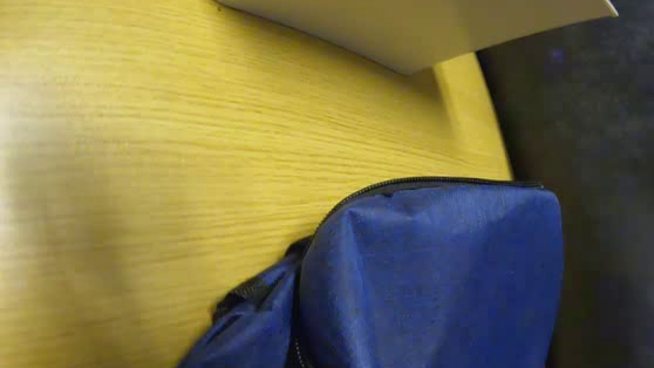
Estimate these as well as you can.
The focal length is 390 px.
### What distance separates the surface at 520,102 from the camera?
482 mm

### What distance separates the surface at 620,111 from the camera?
360 mm

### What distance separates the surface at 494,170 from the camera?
449 mm

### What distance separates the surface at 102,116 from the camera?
148 mm

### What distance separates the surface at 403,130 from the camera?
318 mm

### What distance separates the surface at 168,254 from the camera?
154 mm

